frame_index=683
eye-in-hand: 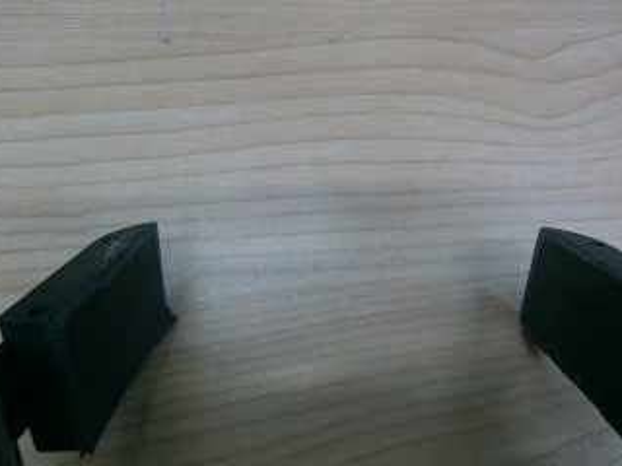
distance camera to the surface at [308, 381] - 92 mm
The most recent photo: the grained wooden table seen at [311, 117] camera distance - 124 mm
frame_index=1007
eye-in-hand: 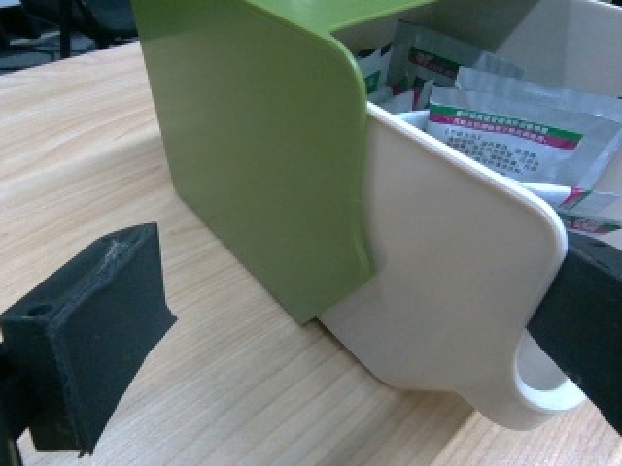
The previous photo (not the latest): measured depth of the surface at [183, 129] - 120 mm
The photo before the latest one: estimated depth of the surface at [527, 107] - 128 mm
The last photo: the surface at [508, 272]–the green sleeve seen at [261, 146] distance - 90 mm
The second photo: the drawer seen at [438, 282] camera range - 105 mm
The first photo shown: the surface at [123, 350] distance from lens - 72 mm
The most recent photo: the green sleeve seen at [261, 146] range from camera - 144 mm
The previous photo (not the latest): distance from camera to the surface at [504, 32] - 142 mm
